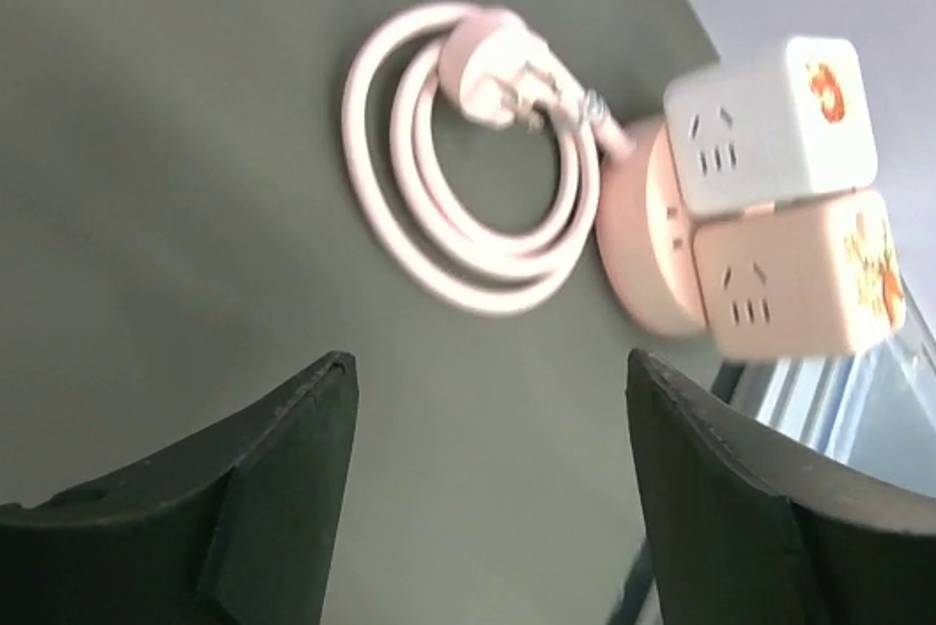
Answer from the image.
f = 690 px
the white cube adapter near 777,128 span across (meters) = 0.075
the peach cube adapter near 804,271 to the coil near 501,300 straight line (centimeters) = 11.0
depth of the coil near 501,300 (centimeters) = 25.1
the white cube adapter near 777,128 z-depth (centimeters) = 24.7
